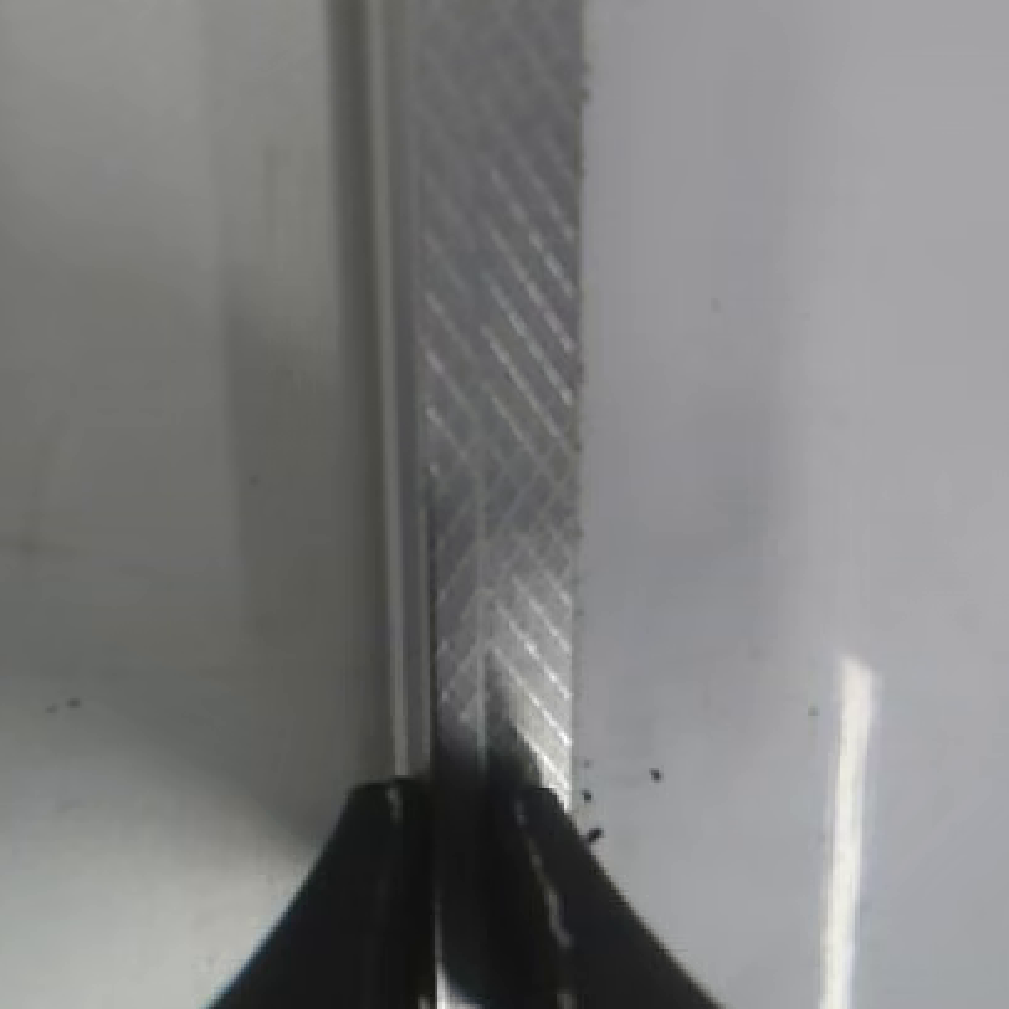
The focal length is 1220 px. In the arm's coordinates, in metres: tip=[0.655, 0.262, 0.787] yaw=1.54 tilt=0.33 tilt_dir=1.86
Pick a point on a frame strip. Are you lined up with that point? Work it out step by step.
Frame strip: pixel (498, 376)
Spot straight below the gripper: (423, 892)
Error right in the image ≈ 0.003 m
Error up in the image ≈ 0.053 m
Image right, in the arm's axes = (cos(yaw), sin(yaw)) = (cos(1.54), sin(1.54)) = (0.031, 1.000)
Image up, in the arm's axes = (-sin(yaw), cos(yaw)) = (-1.000, 0.031)
Move = error right × image right + error up × image up = 0.003 × (0.031, 1.000) + 0.053 × (-1.000, 0.031) = (-0.053, 0.005) m
Target = tip + move = (0.655, 0.262) + (-0.053, 0.005) = (0.602, 0.267) m
Length of the move = √((-0.053)² + 0.005²) = 0.053 m
Lined up (within 0.02 m)? 0.053 ≥ 0.02, so no
